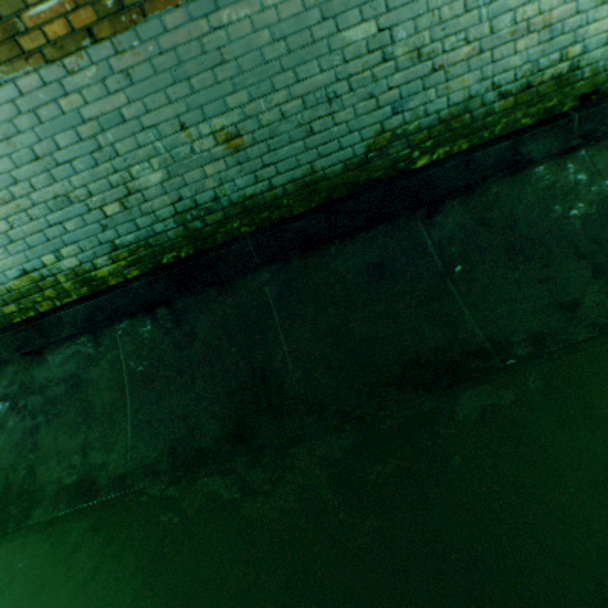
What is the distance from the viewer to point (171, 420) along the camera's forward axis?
3.42m

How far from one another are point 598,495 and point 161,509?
248 cm

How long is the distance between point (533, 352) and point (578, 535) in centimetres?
102

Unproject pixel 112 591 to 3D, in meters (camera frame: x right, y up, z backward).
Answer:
(-1.14, -1.71, -2.84)

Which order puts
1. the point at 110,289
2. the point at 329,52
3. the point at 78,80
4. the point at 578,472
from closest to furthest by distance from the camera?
the point at 578,472 < the point at 78,80 < the point at 329,52 < the point at 110,289

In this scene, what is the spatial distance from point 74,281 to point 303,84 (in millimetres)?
2262

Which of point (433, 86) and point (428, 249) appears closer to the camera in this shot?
point (433, 86)

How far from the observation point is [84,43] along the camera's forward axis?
8.83 feet

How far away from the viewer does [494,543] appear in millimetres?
2510

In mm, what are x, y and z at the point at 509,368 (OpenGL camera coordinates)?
(1237, -394, -3074)

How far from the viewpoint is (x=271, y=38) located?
291 centimetres

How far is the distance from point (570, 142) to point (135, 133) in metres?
3.12

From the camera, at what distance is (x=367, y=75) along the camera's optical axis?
3.19 m

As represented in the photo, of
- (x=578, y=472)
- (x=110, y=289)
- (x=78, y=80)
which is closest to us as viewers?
(x=578, y=472)

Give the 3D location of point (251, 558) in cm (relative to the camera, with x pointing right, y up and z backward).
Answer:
(-31, -144, -276)

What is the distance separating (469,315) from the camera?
10.9ft

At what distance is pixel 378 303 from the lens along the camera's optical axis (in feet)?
11.7

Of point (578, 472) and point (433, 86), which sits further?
point (433, 86)

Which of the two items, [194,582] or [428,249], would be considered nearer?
[194,582]

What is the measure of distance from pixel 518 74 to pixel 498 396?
2.17 meters

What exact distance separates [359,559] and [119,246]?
2.65m

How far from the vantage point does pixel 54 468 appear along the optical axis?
342 cm

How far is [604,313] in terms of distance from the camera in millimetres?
3096
